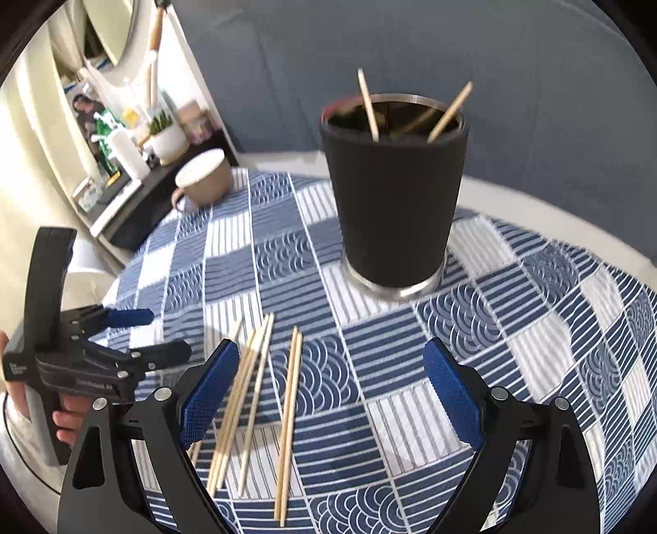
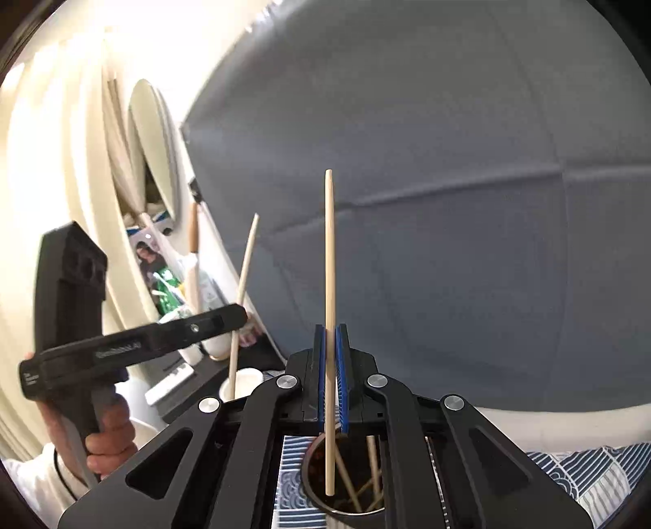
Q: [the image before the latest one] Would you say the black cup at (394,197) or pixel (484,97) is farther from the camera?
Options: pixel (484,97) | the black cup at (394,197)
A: pixel (484,97)
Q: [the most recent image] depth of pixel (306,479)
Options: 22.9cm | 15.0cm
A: 15.0cm
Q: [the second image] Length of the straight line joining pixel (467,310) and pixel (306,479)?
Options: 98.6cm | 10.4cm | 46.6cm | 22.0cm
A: 22.0cm
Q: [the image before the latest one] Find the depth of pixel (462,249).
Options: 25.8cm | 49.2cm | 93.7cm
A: 25.8cm
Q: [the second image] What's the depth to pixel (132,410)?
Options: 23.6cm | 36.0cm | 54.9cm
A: 54.9cm
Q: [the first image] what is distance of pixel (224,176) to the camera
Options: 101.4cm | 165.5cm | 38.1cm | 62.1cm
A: 38.1cm
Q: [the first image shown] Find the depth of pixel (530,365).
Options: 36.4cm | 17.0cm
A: 17.0cm
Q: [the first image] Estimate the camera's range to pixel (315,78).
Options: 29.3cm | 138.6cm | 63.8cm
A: 29.3cm
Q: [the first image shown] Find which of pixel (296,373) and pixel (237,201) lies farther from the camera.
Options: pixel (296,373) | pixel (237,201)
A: pixel (237,201)
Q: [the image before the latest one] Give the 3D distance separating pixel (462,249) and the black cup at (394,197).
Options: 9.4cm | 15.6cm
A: 15.6cm
